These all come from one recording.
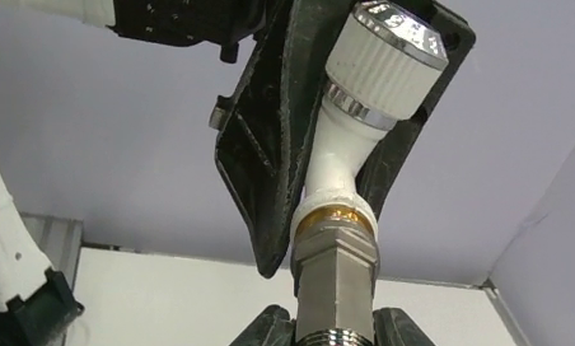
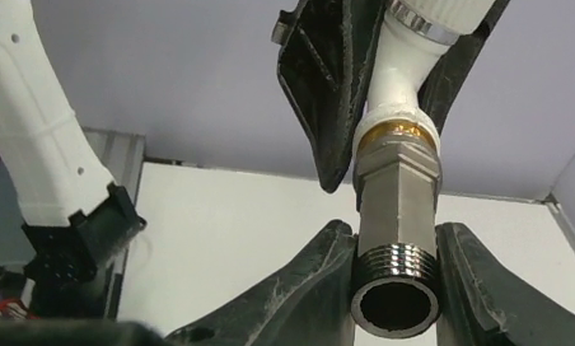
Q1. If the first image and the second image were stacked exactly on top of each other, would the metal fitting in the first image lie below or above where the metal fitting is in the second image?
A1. below

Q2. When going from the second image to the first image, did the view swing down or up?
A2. up

